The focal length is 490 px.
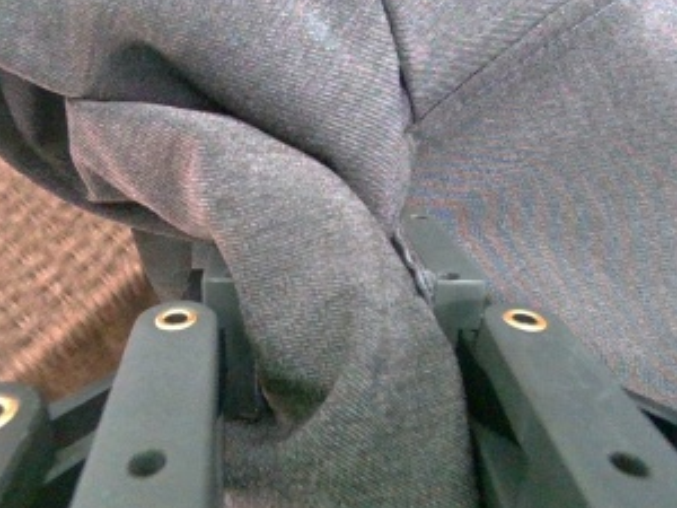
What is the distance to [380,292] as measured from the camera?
3.06 inches

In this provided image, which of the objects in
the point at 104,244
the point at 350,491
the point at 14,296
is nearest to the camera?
the point at 350,491

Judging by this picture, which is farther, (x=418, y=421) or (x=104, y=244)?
(x=104, y=244)

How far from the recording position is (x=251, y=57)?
3.32 inches

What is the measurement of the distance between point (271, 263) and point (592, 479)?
1.94 inches

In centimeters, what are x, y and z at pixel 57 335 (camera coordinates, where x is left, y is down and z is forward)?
(16.8, 4.9, 27.7)

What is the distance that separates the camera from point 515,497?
63 millimetres

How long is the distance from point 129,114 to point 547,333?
7.9cm

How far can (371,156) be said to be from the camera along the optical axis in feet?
0.304

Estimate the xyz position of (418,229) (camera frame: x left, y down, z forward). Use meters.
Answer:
(-0.015, -0.005, 0.099)

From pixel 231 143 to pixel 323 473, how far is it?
5.4 centimetres

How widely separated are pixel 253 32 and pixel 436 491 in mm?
78

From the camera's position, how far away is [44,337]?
0.273 metres

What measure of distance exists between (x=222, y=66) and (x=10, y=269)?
0.274 meters

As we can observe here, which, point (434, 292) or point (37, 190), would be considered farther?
point (37, 190)

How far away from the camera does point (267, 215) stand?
0.258 ft

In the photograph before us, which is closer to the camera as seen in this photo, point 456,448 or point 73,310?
point 456,448

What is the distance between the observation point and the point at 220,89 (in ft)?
0.286

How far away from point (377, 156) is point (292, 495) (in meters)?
0.059

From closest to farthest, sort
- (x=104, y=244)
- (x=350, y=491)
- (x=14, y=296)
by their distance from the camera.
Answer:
(x=350, y=491) < (x=14, y=296) < (x=104, y=244)

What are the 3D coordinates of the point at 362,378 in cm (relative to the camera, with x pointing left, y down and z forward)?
(-0.3, 1.8, 7.3)

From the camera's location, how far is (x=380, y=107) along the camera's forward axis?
9.4 centimetres

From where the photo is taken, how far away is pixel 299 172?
0.083 m
